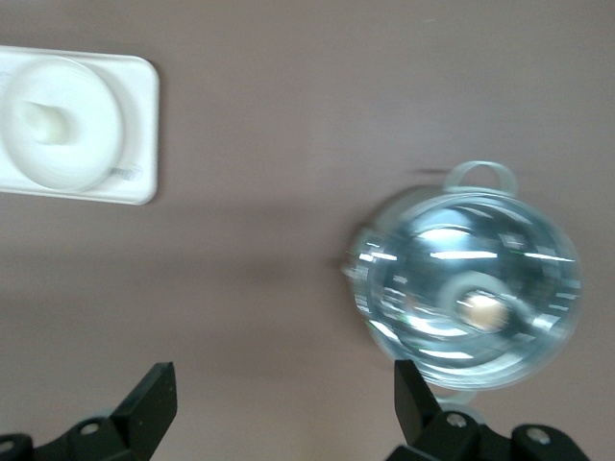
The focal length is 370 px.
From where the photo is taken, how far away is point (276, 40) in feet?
1.738

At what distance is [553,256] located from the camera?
0.444 meters

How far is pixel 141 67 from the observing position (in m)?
0.548

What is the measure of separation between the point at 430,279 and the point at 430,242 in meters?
0.051

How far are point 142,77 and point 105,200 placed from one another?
200mm

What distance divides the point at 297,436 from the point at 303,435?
0.010m

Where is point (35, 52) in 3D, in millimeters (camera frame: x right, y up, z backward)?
(-420, 275, -564)

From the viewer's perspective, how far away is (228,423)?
636 mm

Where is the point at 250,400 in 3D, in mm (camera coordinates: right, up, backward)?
(-101, -286, -625)

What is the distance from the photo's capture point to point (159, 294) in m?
0.610

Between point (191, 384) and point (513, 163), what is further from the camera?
point (191, 384)

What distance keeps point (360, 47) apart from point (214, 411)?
62.6cm

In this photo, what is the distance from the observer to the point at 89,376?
64.7cm

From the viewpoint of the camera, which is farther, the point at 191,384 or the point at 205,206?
the point at 191,384

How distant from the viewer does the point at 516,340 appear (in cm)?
46.8

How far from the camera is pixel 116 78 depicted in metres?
0.555

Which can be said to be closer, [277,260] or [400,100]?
[400,100]

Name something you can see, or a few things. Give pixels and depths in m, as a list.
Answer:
- bun [47,123]: 0.550 m
- tray [139,134]: 0.565 m
- plate [94,148]: 0.573 m
